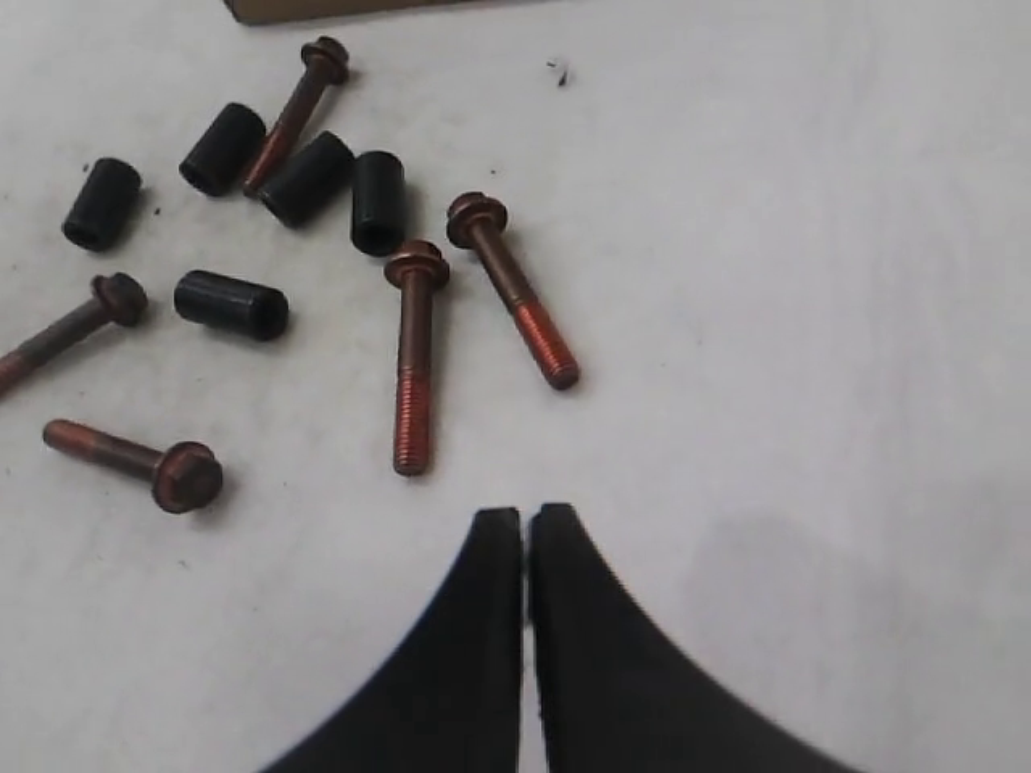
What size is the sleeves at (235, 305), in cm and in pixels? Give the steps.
Physical size ≈ 3.8 cm
Opposite edges: (174, 289), (288, 320)
Size in the image = √((288 − 174)² + (320 − 289)²) = 118 px
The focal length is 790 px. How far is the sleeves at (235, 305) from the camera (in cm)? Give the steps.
Depth = focal length × physical size / size in the image = 790 × 3.8 / 118 = 25.4 cm
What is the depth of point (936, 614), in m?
0.173
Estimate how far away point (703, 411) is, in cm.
21.2
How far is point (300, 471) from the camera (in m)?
0.226
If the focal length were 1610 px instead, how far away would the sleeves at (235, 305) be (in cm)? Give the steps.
Depth = focal length × physical size / size in the image = 1610 × 3.8 / 118 = 51.8 cm
